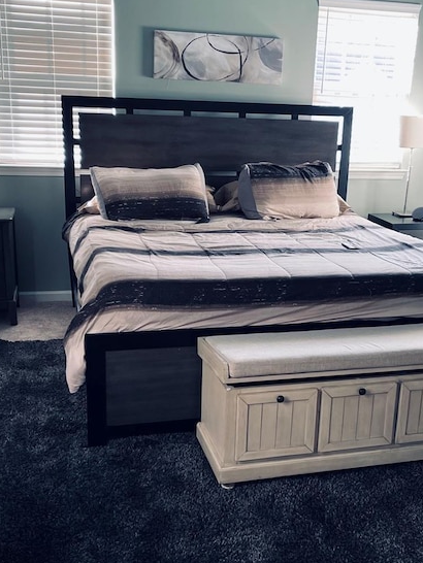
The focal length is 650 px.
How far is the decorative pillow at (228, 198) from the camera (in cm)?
433.2
